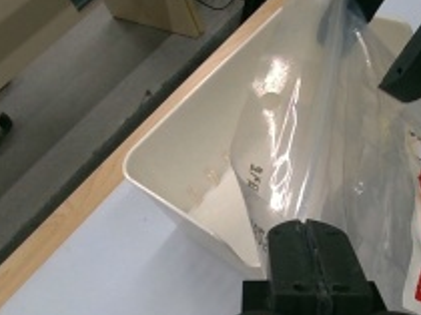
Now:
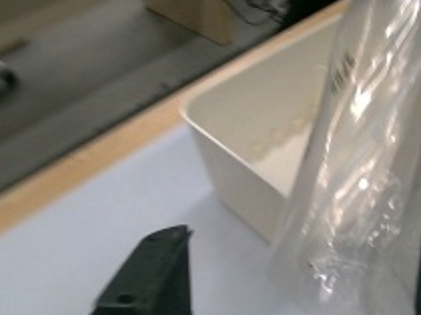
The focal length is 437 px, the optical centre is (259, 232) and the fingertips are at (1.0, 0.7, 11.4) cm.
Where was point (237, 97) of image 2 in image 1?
[176, 138]
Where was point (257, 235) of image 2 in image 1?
[224, 262]
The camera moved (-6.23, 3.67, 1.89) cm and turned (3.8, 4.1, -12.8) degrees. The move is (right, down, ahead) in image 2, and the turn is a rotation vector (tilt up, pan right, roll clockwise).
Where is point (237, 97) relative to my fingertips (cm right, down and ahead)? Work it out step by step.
Match in image 1: (176, 138)
Lens distortion: small
With the camera's turn undone = (176, 138) rotated by (-3.8, -4.1, 12.8) degrees = (165, 147)
Disparity in x = 165 − 237 = -72 px
Pixels from centre = 165 − 259 = -94 px
Depth = (focal length × move right − pixels from centre × move ahead) ÷ disparity = (437 × (-6.23) − (-94) × 1.89) ÷ (-72) = (-2722.51 − (-177.66)) ÷ (-72) = -2544.85 ÷ (-72) = 35.3 cm
Right of the camera = (x − centre x) × depth ÷ focal length = (237 − 259) × 35.3 ÷ 437 = -1.8 cm
Down from the camera = (y − centre y) × depth ÷ focal length = (97 − 232) × 35.3 ÷ 437 = -10.9 cm
From the fingertips = (right, down, depth) − fingertips = (-1.8, -10.9, 35.3) − (1.0, 0.7, 11.4) = (-2.8, -11.6, 23.9) cm
Is that point where the fingertips would close? no
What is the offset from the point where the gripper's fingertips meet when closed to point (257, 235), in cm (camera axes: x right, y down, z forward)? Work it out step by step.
Match in image 1: (224, 262)
Lens distortion: small
With the camera's turn undone = (224, 262) rotated by (-3.8, -4.1, 12.8) degrees = (183, 279)
Disparity in x = 183 − 257 = -74 px
Pixels from centre = 183 − 259 = -76 px
Depth = (focal length × move right − pixels from centre × move ahead) ÷ disparity = (437 × (-6.23) − (-76) × 1.89) ÷ (-74) = (-2722.51 − (-143.64)) ÷ (-74) = -2578.87 ÷ (-74) = 34.8 cm
Right of the camera = (x − centre x) × depth ÷ focal length = (257 − 259) × 34.8 ÷ 437 = -0.2 cm
Down from the camera = (y − centre y) × depth ÷ focal length = (235 − 232) × 34.8 ÷ 437 = 0.2 cm
From the fingertips = (right, down, depth) − fingertips = (-0.2, 0.2, 34.8) − (1.0, 0.7, 11.4) = (-1.2, -0.5, 23.4) cm
Is that point where the fingertips would close? no
